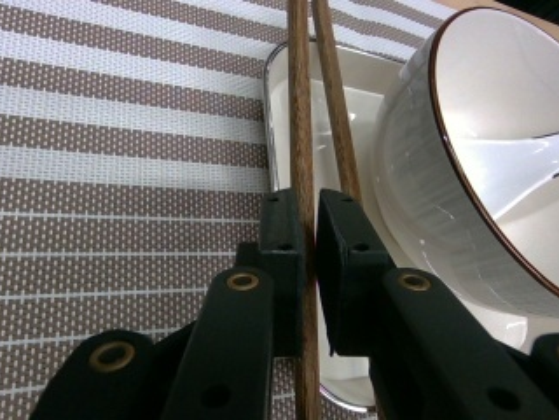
**Question:** Say which is nearer to the lens: the point at column 252, row 214 or the point at column 51, row 217.
**Answer:** the point at column 51, row 217

**Question:** Calculate the distance from the point at column 252, row 214 to the point at column 345, row 39. (Unit: cm) No need to be exact.
**Answer:** Roughly 12 cm in a straight line.

**Question:** Which one is deeper in the image, the point at column 483, row 84 or the point at column 51, row 21?
**Answer:** The point at column 483, row 84.

**Question:** What's the camera's distance to the point at column 345, row 39 (cm)? No need to be exact.
**Answer:** Somewhere near 20 cm.

**Question:** How much is the distance from the point at column 483, row 84 to the point at column 350, row 368 (cm)? No need to be exact.
**Answer:** Just about 13 cm.

**Question:** In this picture, how far from the camera is the point at column 37, row 366 (cm)? No need to be exact.
**Answer:** Estimated at 11 cm.

**Question:** Quick one: depth of the point at column 350, row 368 (cm)? No need to be exact.
**Answer:** The depth is 14 cm.

